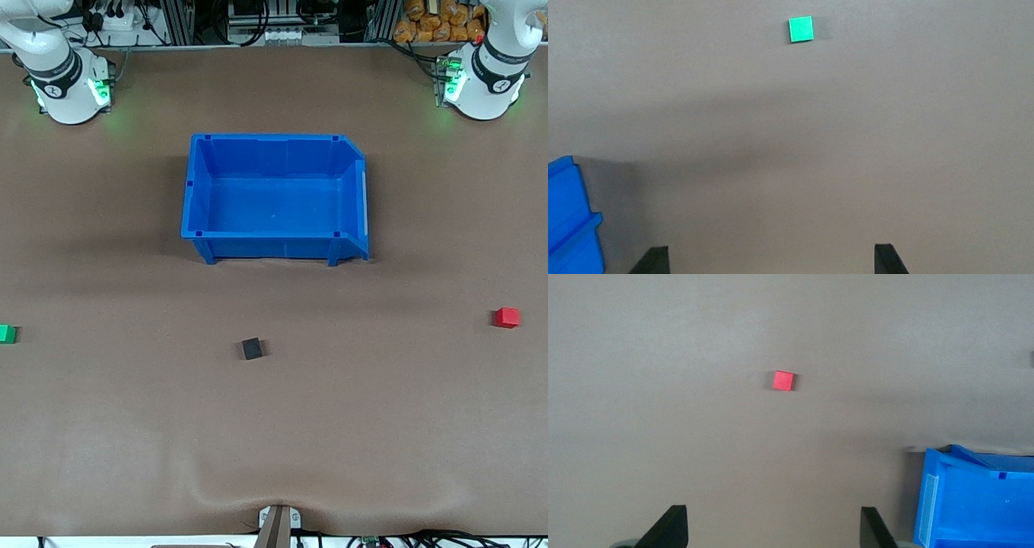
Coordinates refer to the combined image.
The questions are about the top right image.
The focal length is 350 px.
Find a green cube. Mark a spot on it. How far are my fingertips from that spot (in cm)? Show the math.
Where the fingertips would meet: at (772, 251), depth ≈ 16.4 cm
Green cube: at (801, 29), depth ≈ 53.3 cm
Ahead = object depth - fingertip depth = 53.3 - 16.4 = 36.9 cm
Right of the fingertips ≈ 2.0 cm
Down from the fingertips ≈ -20.4 cm
Straight-line distance = √(ahead² + right² + down²) = √(36.9² + 2.0² + (-20.4)²) = 42.2 cm
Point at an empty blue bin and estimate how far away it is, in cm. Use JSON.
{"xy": [559, 205], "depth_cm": 56.9}
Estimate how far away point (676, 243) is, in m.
0.67
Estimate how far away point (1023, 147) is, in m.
0.60
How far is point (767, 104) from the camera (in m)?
0.59
